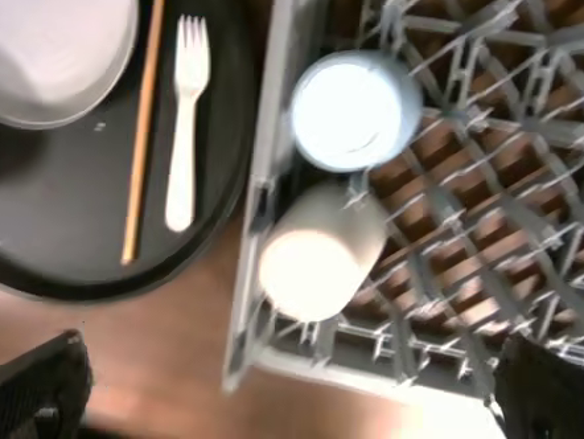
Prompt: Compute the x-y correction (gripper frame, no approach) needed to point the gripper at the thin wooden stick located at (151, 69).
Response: left by 11.0 cm and up by 2.6 cm

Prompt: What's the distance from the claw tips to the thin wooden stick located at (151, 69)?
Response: 28.9 cm

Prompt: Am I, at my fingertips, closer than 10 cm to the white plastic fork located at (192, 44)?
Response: nope

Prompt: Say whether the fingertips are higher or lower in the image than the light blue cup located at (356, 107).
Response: lower

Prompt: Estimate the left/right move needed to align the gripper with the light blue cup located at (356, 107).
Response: right by 3.1 cm

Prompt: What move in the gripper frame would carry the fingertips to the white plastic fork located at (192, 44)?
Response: left by 7.5 cm, up by 4.4 cm and forward by 26.1 cm

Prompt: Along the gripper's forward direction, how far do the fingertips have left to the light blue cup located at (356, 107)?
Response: 14.3 cm

